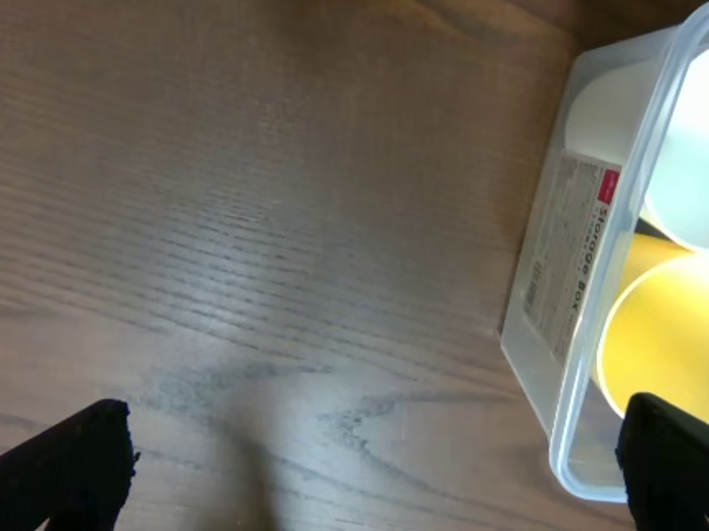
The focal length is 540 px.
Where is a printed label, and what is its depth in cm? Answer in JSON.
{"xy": [579, 198], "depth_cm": 21.7}
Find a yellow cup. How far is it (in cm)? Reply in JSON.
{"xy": [693, 333], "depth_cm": 23.8}
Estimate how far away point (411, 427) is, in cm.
30.6
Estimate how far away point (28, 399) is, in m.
0.278
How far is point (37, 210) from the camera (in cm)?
25.3
